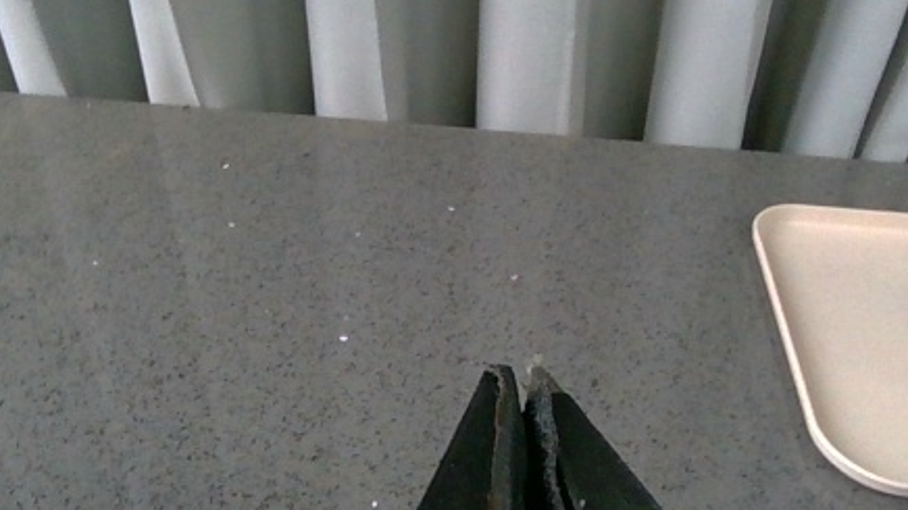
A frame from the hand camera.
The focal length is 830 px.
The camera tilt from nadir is 55°.
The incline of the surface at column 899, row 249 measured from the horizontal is 0°.
